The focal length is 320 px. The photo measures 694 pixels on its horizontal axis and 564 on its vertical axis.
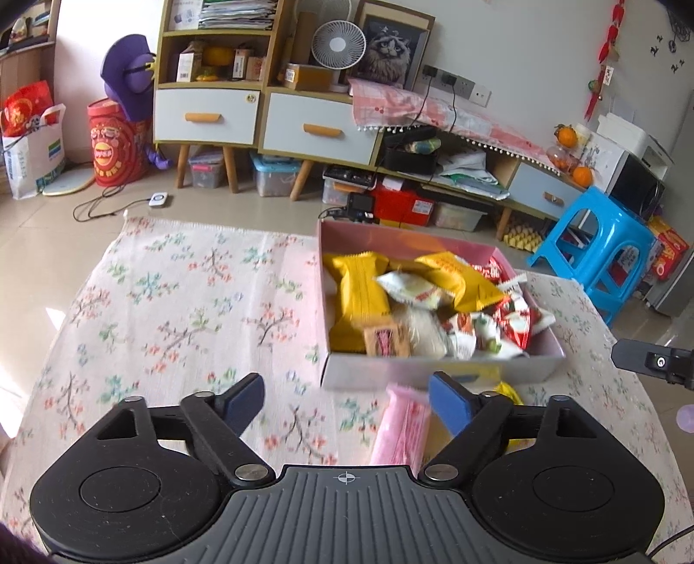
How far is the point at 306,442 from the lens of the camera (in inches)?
8.76

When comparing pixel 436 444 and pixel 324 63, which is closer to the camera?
pixel 436 444

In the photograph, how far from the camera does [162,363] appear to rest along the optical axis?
0.776 ft

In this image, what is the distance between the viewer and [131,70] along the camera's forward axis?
0.693m

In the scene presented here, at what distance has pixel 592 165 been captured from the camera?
109.1cm

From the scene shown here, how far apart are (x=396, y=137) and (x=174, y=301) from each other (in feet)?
2.981

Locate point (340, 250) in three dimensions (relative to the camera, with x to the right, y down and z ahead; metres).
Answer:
(-0.009, -0.059, 0.388)

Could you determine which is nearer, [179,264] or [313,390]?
[313,390]

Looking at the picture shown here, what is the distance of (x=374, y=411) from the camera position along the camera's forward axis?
0.253 m

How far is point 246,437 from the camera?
213 millimetres

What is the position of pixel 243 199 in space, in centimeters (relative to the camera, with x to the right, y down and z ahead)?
(-36.9, -35.3, 106.7)

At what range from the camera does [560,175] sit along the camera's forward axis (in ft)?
3.435

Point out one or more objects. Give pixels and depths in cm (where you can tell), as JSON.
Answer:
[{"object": "flowered cloth", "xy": [182, 304], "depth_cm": 28.7}, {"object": "pink cardboard box", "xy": [434, 369]}, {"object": "long pink packet", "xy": [401, 430], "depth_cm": 21.7}]

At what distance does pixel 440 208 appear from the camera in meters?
1.173

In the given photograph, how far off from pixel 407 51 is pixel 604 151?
986 mm

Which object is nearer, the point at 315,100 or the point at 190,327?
the point at 190,327

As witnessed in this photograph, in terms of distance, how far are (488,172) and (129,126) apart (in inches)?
54.57

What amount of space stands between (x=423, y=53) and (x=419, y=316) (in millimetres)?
1165
